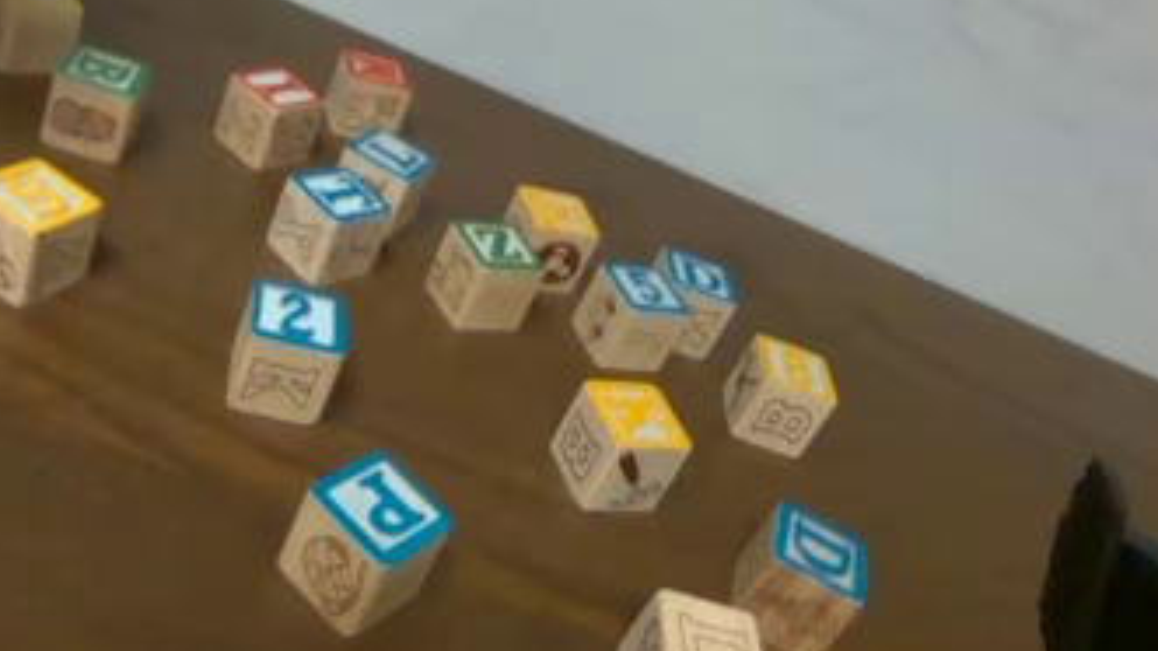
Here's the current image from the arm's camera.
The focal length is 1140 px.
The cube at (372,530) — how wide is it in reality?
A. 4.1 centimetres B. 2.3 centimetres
A. 4.1 centimetres

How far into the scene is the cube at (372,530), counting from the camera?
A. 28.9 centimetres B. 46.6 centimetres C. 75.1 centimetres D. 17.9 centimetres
A. 28.9 centimetres

